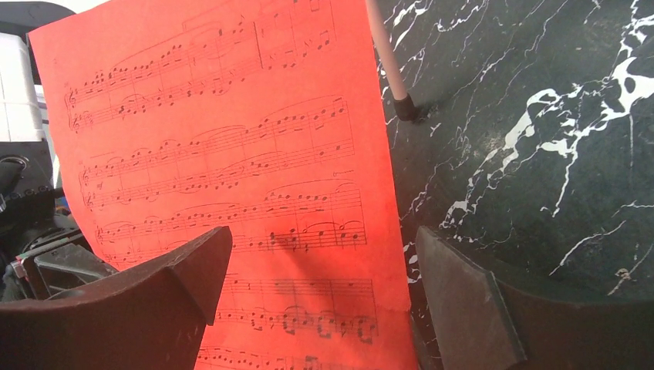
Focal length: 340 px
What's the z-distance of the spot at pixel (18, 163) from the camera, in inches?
About 11.8 inches

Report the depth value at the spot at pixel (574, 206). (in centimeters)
About 21.3 centimeters

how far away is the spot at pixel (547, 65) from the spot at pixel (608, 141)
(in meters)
About 0.072 meters

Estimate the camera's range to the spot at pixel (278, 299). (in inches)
About 6.6 inches

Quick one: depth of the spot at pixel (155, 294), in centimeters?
About 8.3 centimeters

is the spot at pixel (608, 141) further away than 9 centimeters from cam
Yes

